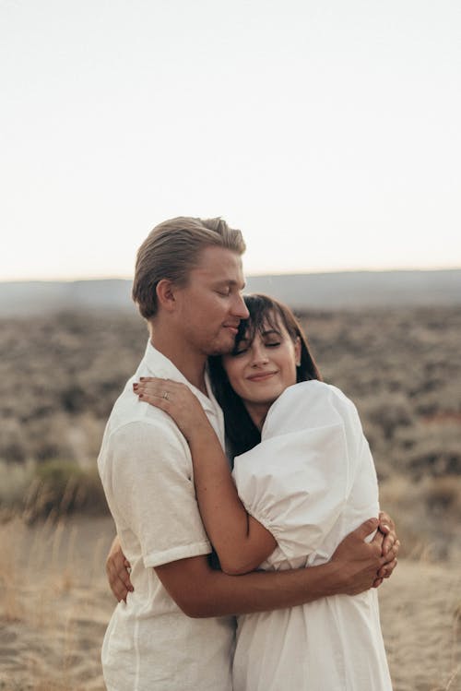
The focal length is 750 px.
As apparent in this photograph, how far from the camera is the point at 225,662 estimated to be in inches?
104

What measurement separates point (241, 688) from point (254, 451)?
0.85m

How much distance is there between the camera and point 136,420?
249 cm

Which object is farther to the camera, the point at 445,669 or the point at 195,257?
the point at 445,669

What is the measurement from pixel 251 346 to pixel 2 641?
3.97m

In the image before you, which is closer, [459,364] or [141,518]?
[141,518]

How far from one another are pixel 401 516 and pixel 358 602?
691 cm

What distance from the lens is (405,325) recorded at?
3959 cm

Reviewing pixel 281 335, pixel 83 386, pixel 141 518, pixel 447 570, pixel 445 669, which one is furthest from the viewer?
pixel 83 386

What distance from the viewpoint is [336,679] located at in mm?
2436

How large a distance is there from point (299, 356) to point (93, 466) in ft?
25.3

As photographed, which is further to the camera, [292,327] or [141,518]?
[292,327]

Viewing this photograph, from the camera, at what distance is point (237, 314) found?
2.92 meters

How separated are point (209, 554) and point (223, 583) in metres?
0.18

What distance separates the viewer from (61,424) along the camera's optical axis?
48.1ft

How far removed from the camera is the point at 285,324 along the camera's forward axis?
10.2 feet

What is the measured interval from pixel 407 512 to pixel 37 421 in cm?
908

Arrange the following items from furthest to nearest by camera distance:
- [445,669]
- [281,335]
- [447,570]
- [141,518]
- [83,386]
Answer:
[83,386] → [447,570] → [445,669] → [281,335] → [141,518]

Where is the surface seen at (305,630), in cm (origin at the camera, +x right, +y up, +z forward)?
(25, -95, 250)

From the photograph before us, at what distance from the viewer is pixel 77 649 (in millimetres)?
5734

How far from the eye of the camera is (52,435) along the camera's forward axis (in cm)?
1352

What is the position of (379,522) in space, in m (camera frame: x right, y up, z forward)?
(0.52, -0.62, 2.62)

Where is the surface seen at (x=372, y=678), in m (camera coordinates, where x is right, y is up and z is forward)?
(0.47, -1.11, 2.50)
